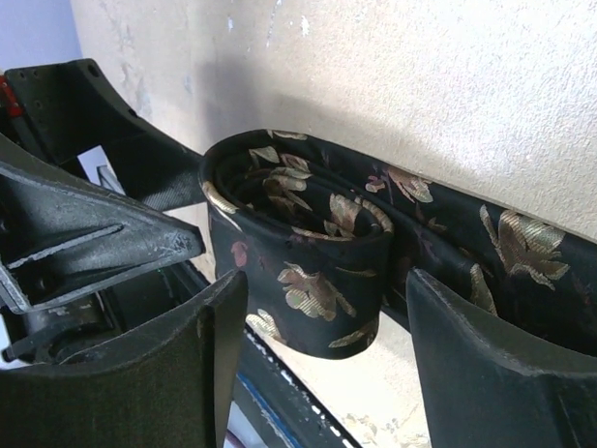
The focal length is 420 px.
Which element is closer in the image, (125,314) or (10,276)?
(10,276)

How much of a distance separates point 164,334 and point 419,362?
78mm

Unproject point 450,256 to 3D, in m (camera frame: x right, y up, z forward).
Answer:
(0.053, -0.012, 0.143)

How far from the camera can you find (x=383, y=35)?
0.155m

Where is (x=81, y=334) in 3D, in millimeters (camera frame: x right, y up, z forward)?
(-190, -97, 380)

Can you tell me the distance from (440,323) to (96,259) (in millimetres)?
155

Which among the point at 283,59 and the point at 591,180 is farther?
the point at 283,59

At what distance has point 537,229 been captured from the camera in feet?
0.395

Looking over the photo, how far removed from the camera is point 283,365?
31.7 centimetres

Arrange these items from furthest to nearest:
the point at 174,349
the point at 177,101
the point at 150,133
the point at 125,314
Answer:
the point at 125,314, the point at 177,101, the point at 150,133, the point at 174,349

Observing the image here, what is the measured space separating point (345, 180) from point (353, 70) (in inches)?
1.79

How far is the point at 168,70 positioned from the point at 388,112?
0.234 metres

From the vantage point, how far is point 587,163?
10.8 cm

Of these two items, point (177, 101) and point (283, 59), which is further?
point (177, 101)

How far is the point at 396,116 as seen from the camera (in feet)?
0.525

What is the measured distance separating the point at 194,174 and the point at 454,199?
0.570 ft

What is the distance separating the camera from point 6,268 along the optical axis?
18.3 centimetres

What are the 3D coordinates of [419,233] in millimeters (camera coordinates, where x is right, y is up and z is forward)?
(45, -4, 154)

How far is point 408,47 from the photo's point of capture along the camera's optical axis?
147 millimetres

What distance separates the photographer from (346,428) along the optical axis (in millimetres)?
263

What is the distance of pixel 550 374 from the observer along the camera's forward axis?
5.1cm

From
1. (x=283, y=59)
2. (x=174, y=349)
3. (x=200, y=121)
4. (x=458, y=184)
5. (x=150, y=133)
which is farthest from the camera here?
(x=200, y=121)

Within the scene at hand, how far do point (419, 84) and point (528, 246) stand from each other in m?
0.067
